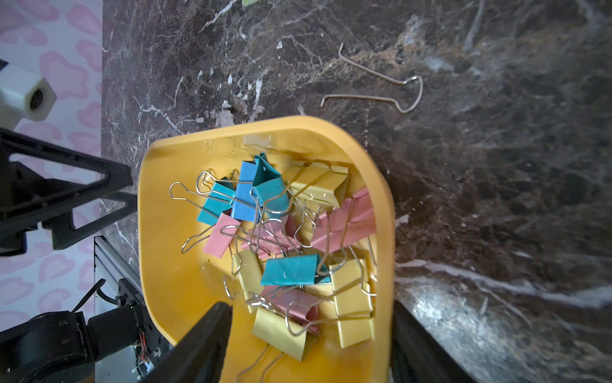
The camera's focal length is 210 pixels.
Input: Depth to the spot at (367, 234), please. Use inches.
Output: 5.3
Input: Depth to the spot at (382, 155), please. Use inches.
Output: 5.7
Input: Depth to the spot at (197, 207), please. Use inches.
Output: 9.2
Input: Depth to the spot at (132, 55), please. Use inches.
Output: 15.2
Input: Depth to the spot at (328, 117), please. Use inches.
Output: 6.6
